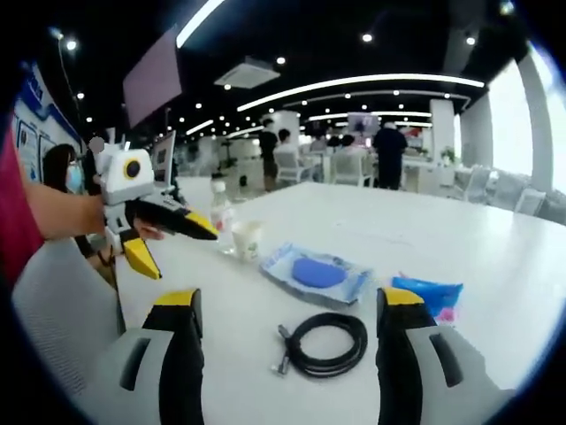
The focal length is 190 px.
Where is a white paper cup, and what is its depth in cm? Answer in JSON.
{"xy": [246, 254], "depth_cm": 39.0}
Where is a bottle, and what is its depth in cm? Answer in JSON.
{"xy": [221, 212], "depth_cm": 41.8}
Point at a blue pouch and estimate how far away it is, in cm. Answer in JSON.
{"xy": [433, 291], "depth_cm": 20.3}
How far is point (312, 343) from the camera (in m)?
0.20
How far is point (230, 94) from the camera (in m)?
3.97
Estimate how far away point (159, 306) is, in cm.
7.2
